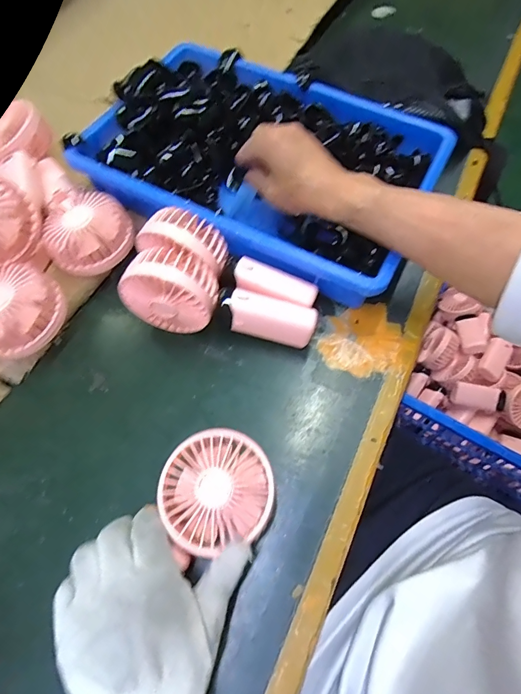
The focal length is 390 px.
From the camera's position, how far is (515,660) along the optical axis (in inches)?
9.72

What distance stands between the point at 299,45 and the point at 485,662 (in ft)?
2.51

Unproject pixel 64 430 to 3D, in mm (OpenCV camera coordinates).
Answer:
(-182, 78, 366)

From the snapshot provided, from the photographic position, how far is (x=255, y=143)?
0.37 metres

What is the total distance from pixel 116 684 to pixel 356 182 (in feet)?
1.33

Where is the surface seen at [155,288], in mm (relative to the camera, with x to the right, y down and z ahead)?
(-94, -52, 350)

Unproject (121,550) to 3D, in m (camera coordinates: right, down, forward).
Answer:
(-0.097, 0.142, 0.274)

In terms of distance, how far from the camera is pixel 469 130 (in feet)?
1.60

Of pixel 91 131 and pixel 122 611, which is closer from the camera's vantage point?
pixel 122 611

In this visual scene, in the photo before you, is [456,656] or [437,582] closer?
[456,656]

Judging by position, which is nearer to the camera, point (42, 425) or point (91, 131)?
point (42, 425)

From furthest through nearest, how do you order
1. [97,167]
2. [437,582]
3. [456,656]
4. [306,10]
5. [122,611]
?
[306,10] > [97,167] > [437,582] > [456,656] > [122,611]

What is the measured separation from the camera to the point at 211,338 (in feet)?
1.33

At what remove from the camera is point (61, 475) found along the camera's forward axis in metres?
0.34

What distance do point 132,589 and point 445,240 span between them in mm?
350

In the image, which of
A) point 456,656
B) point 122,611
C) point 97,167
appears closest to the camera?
point 122,611

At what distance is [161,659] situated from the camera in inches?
9.48

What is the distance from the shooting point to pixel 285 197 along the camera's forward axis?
373 millimetres

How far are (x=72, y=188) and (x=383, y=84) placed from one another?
0.40m

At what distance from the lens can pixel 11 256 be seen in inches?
15.11

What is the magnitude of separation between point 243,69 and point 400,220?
0.31 m

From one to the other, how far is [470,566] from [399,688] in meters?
0.12

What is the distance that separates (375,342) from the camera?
1.299 ft
